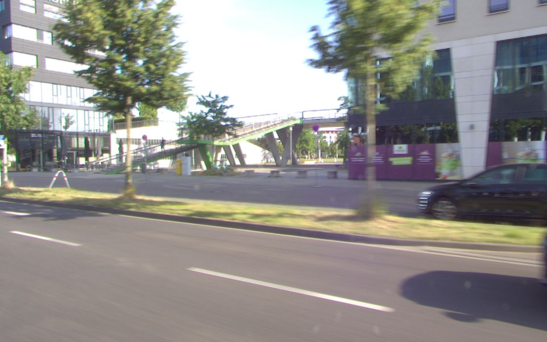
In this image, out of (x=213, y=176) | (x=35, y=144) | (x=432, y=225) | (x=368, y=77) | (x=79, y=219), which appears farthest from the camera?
(x=35, y=144)

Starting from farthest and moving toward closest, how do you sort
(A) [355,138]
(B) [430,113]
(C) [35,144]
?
(C) [35,144], (A) [355,138], (B) [430,113]

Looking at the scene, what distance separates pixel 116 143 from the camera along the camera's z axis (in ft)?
203

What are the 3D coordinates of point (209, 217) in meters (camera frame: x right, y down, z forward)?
(-1.57, 1.12, 10.27)

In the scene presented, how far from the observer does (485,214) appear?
29.6ft

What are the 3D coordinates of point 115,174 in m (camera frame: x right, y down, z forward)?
(-13.87, 0.28, 37.31)

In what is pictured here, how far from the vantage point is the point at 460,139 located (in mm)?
19555

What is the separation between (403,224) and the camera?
330 inches

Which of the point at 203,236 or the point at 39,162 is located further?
the point at 39,162

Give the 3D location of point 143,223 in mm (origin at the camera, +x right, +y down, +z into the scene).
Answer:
(-3181, 1256, 10344)

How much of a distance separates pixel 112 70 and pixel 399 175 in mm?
15020

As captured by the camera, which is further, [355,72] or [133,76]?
[133,76]

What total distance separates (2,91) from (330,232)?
19114 millimetres

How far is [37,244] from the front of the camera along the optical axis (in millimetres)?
7964

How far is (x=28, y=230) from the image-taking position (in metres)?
9.54

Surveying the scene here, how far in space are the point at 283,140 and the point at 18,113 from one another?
4793 cm

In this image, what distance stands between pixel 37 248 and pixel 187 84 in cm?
969

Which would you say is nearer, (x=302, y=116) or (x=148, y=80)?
(x=148, y=80)

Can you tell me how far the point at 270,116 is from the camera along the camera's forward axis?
56.5 meters

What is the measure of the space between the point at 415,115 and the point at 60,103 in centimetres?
5024

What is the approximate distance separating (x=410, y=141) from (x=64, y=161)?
50327 mm

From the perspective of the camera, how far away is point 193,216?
10548mm

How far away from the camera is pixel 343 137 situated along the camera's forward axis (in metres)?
41.8
